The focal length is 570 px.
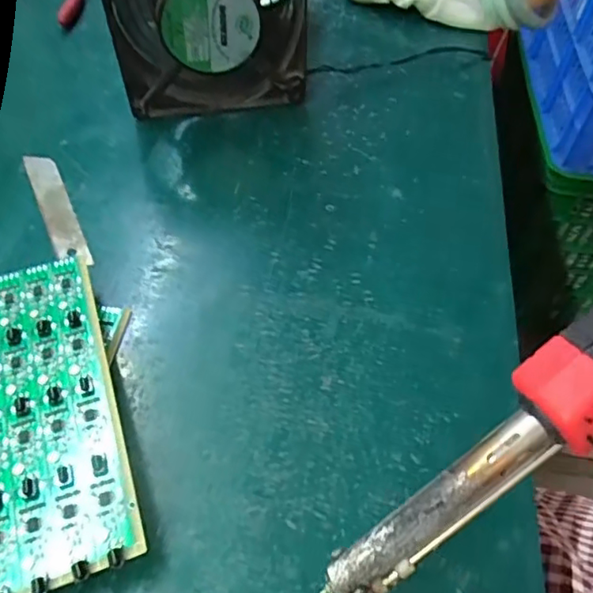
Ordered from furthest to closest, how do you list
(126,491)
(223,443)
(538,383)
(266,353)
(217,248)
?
1. (217,248)
2. (266,353)
3. (223,443)
4. (126,491)
5. (538,383)

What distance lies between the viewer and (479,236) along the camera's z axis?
335 mm

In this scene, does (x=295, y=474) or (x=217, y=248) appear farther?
(x=217, y=248)

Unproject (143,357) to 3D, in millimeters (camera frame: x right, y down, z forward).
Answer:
(-76, 30, 287)

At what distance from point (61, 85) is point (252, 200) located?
0.598ft

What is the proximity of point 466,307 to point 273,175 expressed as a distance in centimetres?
14.8

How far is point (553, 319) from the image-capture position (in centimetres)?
114.3

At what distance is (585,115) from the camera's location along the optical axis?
2.464ft

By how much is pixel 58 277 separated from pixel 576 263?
944 mm

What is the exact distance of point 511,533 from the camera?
0.24 metres

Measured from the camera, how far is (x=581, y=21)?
0.79m

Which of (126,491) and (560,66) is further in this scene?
(560,66)

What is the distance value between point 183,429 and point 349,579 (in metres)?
0.11

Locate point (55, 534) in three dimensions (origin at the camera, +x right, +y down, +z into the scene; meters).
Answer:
(-0.091, 0.090, 0.220)

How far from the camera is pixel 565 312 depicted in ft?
3.66

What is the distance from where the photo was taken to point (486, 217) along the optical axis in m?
0.34

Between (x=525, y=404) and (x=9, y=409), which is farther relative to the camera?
(x=9, y=409)

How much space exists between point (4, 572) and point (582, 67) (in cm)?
90.5

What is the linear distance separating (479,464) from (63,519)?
0.16m

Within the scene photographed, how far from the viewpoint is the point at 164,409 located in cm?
27.1

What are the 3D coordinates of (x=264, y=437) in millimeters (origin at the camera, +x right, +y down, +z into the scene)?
(-15, 64, 262)

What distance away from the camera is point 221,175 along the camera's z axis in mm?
364

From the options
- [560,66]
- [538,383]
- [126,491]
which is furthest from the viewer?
[560,66]
